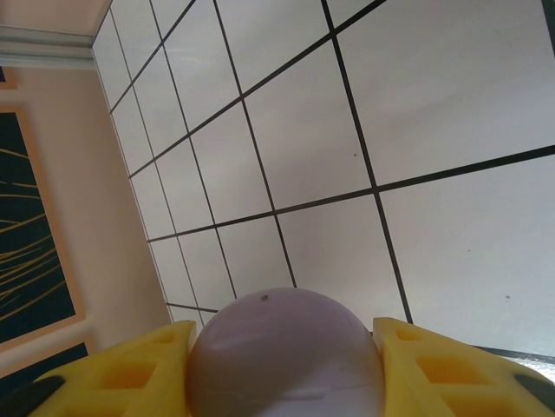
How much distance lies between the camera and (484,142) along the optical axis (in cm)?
16.5

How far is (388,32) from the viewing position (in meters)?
0.19

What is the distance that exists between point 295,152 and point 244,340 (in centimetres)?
19.7

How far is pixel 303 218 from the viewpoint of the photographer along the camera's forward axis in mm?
268

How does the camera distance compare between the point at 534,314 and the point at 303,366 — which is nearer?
the point at 303,366

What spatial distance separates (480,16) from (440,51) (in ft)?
0.07

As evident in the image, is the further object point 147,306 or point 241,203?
point 147,306

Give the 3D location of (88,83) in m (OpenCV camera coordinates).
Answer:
(-0.312, -0.211, 0.559)

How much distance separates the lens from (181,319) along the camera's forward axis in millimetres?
496

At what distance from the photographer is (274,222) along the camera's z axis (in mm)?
294

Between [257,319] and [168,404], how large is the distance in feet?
0.08

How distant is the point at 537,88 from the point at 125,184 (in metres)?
0.53

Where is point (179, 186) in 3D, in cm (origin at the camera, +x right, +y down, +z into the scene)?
(-11.7, -3.1, 40.6)

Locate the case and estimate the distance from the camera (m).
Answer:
[286, 360], 0.074 m

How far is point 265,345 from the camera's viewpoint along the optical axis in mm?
75

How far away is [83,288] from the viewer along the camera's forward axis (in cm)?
51.6

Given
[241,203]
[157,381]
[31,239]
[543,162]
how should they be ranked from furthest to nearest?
[31,239], [241,203], [543,162], [157,381]

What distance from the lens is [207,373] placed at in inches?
2.98
